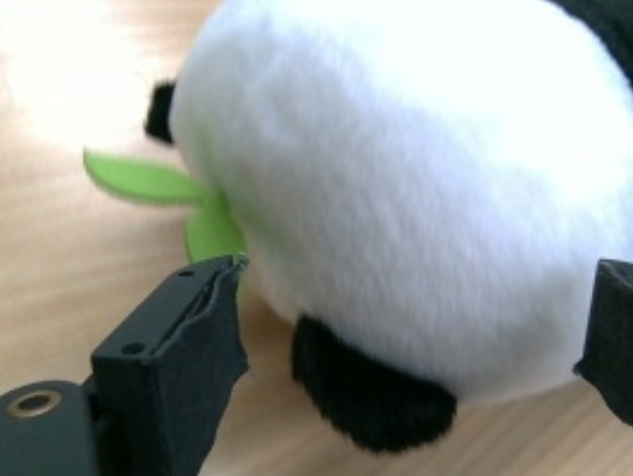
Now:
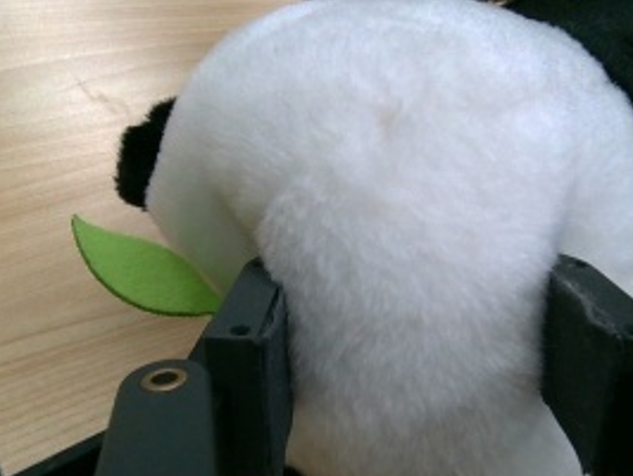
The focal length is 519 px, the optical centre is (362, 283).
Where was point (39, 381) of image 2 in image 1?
[90, 316]
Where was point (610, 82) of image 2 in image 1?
[607, 58]
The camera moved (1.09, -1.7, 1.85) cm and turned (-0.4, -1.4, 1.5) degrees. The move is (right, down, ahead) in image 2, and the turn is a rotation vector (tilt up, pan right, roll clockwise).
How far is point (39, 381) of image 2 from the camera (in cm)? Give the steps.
Same point in image 1: (90, 316)
Lens distortion: small
Without the rotation = (90, 316) rotated by (0.4, 1.4, -1.5) degrees = (107, 319)
Disparity in x = 107 − 39 = 68 px
Pixels from centre = 107 − 362 = -255 px
Depth = (focal length × move right − pixels from centre × move ahead) ÷ disparity = (519 × 1.09 − (-255) × 1.85) ÷ 68 = (565.71 − (-471.75)) ÷ 68 = 1037.46 ÷ 68 = 15.3 cm
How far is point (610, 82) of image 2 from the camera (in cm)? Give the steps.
Same point in image 1: (607, 58)
Lens distortion: small
Without the rotation = (607, 58) rotated by (0.4, 1.4, -1.5) degrees = (617, 44)
Disparity in y = 44 − 82 = -38 px
Pixels from centre = 44 − 283 = -239 px
Depth = (focal length × move down − pixels from centre × move ahead) ÷ disparity = (519 × (-1.7) − (-239) × 1.85) ÷ (-38) = (-882.3 − (-442.15)) ÷ (-38) = -440.15 ÷ (-38) = 11.6 cm
